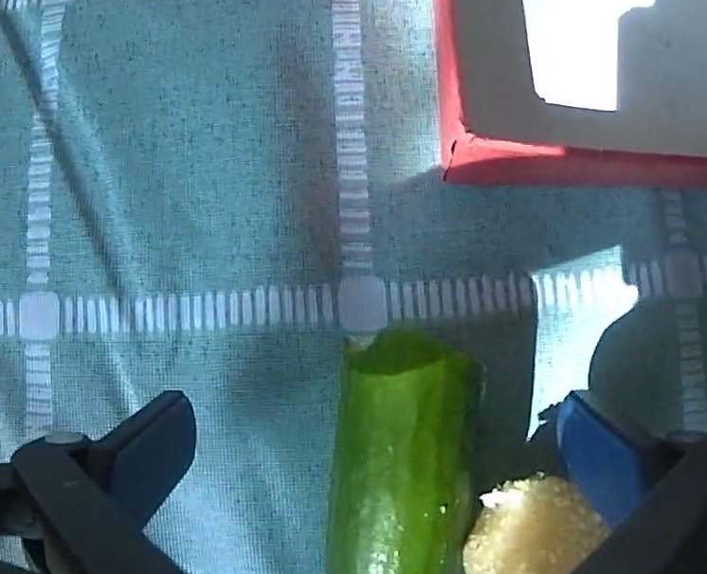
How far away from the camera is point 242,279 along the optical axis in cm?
18.1

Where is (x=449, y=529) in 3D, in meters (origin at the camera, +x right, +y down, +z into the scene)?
(0.021, 0.053, 0.148)

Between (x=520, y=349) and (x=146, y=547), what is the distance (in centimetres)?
12.4

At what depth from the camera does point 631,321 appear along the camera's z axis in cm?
17.9

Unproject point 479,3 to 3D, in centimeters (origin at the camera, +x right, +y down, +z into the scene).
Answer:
(3.6, -8.1, 18.9)

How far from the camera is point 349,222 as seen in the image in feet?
0.601

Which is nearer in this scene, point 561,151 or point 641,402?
point 561,151

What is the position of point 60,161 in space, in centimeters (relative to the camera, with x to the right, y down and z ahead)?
(-8.4, -3.4, 18.7)

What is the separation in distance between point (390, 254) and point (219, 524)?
0.272ft

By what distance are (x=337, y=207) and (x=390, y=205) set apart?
14 millimetres

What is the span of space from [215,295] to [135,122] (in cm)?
5.4

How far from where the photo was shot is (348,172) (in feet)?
0.607

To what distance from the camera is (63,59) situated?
19.1 cm

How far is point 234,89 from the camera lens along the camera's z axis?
0.618 feet

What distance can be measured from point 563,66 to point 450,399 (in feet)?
0.334

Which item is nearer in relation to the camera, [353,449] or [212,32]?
[353,449]

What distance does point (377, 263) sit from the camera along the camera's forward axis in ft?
0.598

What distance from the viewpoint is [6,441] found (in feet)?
0.578

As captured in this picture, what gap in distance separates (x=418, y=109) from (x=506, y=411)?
8.4 cm

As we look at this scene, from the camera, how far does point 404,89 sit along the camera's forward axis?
0.189 metres

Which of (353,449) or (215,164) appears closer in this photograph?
(353,449)
